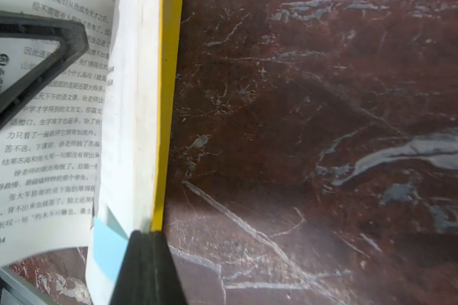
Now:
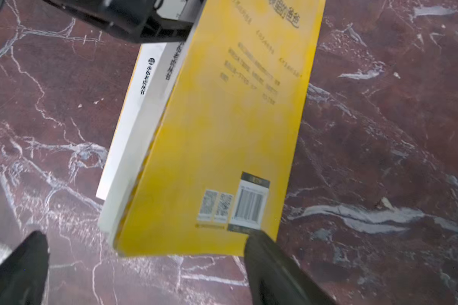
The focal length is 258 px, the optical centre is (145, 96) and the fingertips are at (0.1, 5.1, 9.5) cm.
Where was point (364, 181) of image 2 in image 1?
[443, 90]
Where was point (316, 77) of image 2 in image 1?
out of view
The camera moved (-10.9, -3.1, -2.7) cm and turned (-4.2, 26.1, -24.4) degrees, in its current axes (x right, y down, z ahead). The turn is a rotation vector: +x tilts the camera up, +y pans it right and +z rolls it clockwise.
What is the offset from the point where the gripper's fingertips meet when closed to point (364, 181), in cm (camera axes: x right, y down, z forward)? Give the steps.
Match in image 1: (443, 90)
Lens distortion: small
Without the rotation = (443, 90) rotated by (4.2, -26.1, 24.4) degrees = (243, 143)
Disparity in x = 243 − 364 = -121 px
Pixels from centre = 243 − 145 = 98 px
Depth = (focal length × move right − pixels from centre × move ahead) ÷ disparity = (258 × (-10.9) − 98 × (-2.7)) ÷ (-121) = (-2812.2 − (-264.6)) ÷ (-121) = -2547.6 ÷ (-121) = 21.1 cm
Right of the camera ≈ 17.9 cm
Down from the camera ≈ 6.5 cm
From the fingertips = (right, down, depth) − fingertips = (17.9, 6.5, 21.1) − (0.1, 5.1, 9.5) = (17.8, 1.4, 11.6) cm
Would the fingertips close on that exact spot? no
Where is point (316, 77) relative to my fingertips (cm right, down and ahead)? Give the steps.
Match in image 1: out of view, so can't triangulate
Depth ≈ 22.8 cm
Right of the camera ≈ 15.1 cm
Down from the camera ≈ -1.5 cm
From the fingertips = (right, down, depth) − fingertips = (15.1, -1.5, 22.8) − (0.1, 5.1, 9.5) = (15.0, -6.6, 13.3) cm
Would the fingertips close on that exact spot? no
